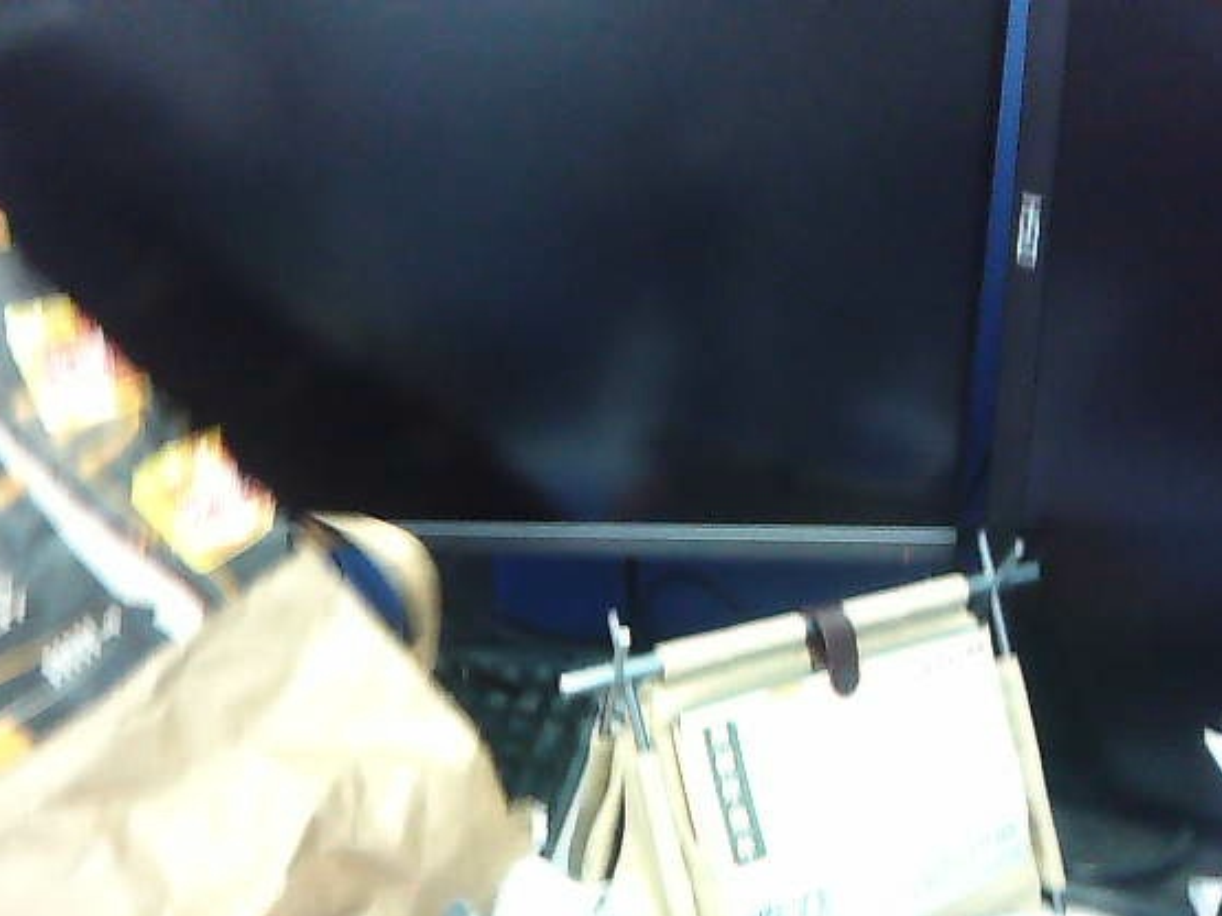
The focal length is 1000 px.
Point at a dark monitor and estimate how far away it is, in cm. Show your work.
Location: (500, 263)
Edge pixels: (51, 273), (980, 273)
Size in pixels = 980 - 51 = 929 px
Physical size ≈ 49.5 cm
Depth = focal length × physical size / size in pixels = 1000 × 49.5 / 929 = 53.3 cm
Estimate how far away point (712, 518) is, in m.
0.562
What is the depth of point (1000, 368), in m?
0.481
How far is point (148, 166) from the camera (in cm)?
53.1
